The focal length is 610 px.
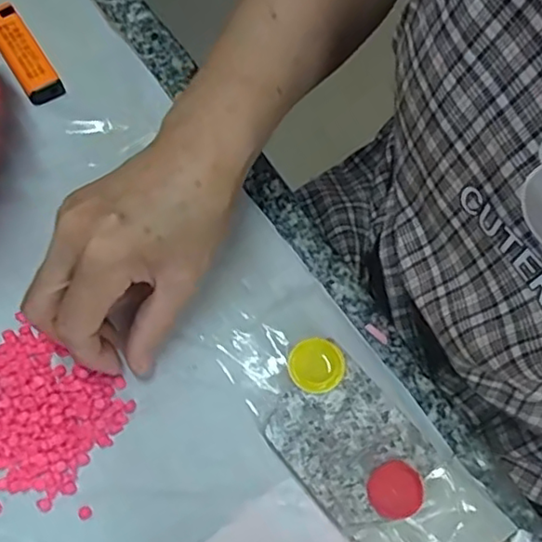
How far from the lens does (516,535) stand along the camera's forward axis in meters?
0.295

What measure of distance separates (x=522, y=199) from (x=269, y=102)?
0.146 meters

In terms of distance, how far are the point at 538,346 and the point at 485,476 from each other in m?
0.100

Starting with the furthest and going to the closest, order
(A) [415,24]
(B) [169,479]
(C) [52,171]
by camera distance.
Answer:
(C) [52,171]
(B) [169,479]
(A) [415,24]

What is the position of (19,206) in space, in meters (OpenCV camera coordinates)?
(-0.151, -0.038, 0.373)

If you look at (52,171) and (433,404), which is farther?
(52,171)

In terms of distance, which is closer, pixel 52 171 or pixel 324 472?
pixel 324 472

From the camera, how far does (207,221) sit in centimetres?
30.8

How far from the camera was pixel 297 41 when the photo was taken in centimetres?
34.2

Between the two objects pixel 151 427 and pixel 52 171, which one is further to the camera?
pixel 52 171

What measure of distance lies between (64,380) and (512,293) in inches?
9.07

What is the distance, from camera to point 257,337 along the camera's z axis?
0.339 m

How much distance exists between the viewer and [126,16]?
45.1 centimetres

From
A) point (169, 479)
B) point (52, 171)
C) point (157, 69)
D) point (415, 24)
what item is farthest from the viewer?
point (157, 69)

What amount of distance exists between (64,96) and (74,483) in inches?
9.62

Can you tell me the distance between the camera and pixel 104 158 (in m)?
0.391

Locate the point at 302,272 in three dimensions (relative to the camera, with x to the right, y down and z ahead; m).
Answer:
(0.019, 0.002, 0.360)

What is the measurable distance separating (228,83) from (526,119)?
0.150m

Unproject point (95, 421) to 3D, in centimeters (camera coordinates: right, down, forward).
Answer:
(-9.3, 8.0, 31.9)

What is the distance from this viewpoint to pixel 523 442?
333 millimetres

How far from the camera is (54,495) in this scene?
306 millimetres

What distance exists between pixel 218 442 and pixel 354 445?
7.3cm

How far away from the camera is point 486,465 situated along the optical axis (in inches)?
12.31
